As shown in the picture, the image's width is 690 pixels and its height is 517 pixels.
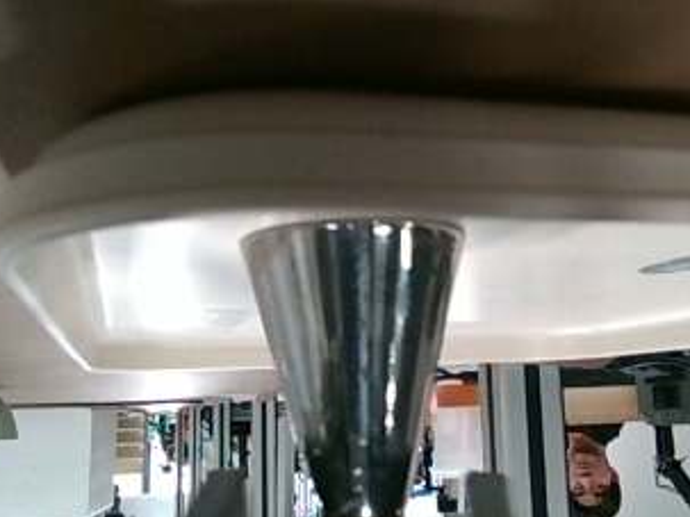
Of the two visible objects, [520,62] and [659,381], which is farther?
[659,381]

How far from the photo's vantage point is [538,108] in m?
0.087

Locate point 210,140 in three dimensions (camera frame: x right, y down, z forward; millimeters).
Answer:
(-12, -10, 78)

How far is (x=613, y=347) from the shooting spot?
372 millimetres

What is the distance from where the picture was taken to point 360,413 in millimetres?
118

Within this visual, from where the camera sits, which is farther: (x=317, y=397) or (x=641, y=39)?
(x=317, y=397)

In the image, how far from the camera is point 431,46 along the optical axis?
3.14 inches

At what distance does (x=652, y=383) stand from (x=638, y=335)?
8.04 inches

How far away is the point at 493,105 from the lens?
0.085 meters

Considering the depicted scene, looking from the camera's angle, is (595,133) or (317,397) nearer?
(595,133)

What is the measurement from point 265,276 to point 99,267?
0.072m

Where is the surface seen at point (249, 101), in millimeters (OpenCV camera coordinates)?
(-9, -14, 80)

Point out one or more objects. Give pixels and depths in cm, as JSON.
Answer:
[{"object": "silver hourglass-shaped measuring cup", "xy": [349, 329], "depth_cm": 11.3}]

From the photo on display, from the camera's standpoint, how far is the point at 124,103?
94mm

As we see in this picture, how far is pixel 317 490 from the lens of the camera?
124 mm

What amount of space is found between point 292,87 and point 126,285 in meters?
0.129

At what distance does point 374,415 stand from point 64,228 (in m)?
0.050

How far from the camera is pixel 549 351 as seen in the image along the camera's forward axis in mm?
403
